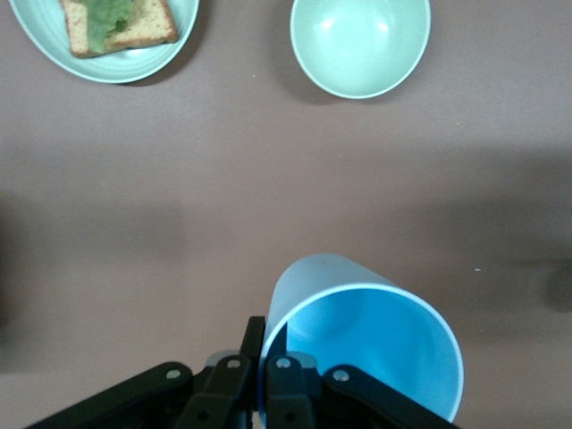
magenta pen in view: no
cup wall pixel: (362, 345)
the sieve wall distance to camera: not in view
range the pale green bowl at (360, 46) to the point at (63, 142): 36.7 cm
